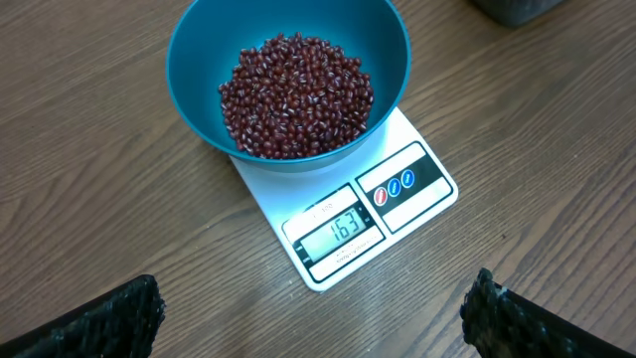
For the display at (345, 227), the width is 2 cm.
The actual length of the display at (345, 227) is close to 5 cm.
The segment joining the bowl at (224, 26) and the display at (345, 227) has a length of 19 cm.
